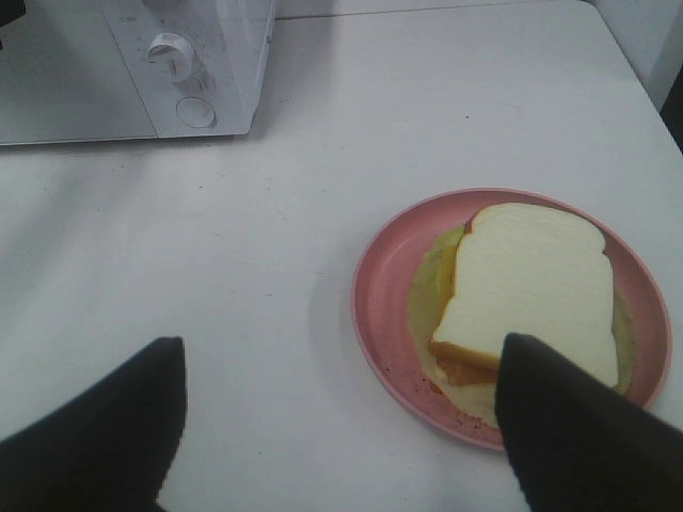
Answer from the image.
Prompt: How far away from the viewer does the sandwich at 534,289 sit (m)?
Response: Depth: 0.348 meters.

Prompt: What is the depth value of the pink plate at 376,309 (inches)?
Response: Looks like 15.7 inches.

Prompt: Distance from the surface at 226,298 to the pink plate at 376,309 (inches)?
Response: Looks like 4.8 inches.

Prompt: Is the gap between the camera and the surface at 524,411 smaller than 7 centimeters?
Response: no

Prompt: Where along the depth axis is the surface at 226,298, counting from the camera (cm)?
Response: Maybe 42.6 centimeters.

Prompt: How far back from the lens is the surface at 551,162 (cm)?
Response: About 49.4 centimeters from the camera.

